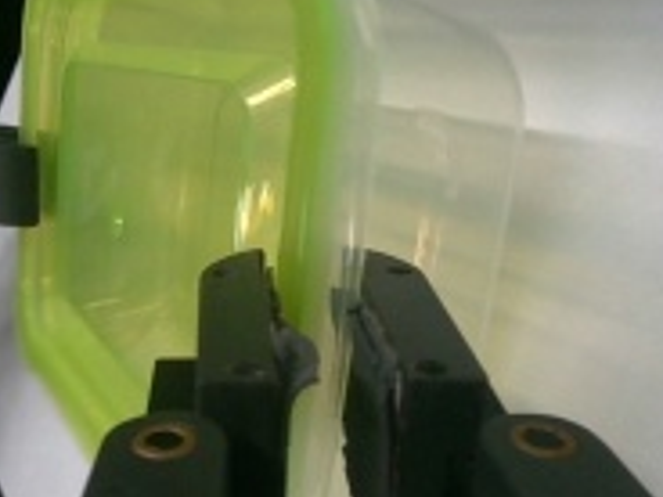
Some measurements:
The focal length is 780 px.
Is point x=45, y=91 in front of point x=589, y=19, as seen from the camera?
No
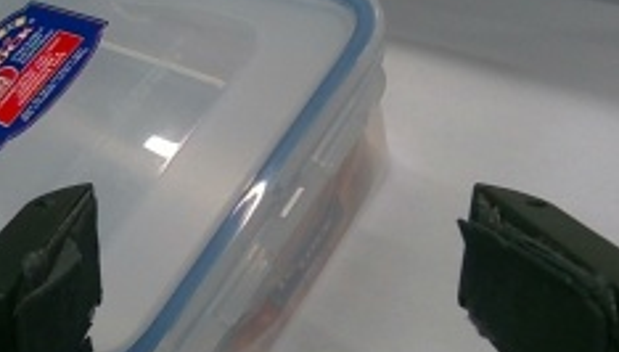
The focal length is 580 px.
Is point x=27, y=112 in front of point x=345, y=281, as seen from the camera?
Yes
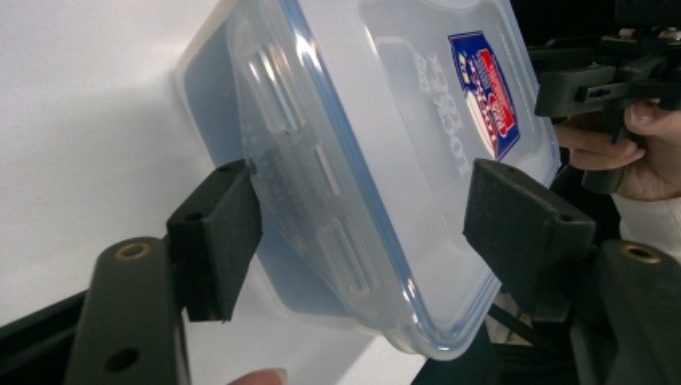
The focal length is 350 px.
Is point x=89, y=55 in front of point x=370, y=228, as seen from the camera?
No
